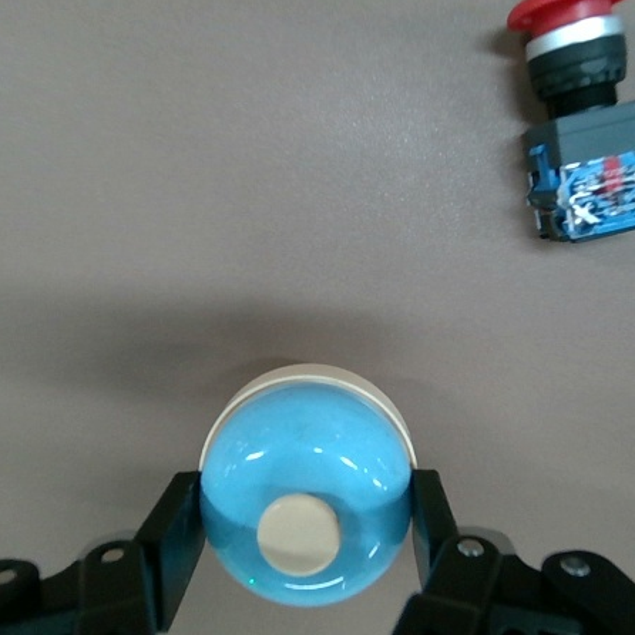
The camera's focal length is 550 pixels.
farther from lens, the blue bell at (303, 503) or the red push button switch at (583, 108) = the red push button switch
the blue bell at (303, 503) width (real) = 2.1 inches
